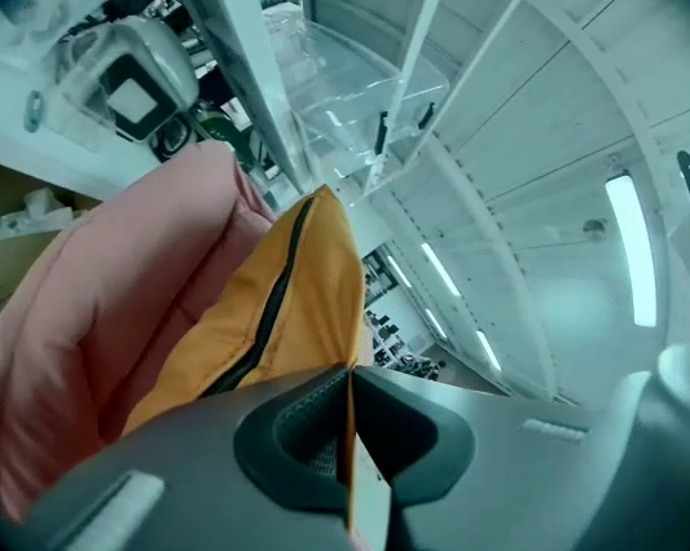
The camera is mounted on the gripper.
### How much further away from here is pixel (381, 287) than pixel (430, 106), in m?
4.15 m

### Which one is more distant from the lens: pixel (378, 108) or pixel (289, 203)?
pixel (289, 203)

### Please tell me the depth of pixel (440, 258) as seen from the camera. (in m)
3.98 m

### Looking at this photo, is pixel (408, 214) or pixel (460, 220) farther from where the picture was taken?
pixel (408, 214)

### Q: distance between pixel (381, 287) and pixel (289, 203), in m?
3.72 m

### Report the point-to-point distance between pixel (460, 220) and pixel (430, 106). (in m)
2.45 m

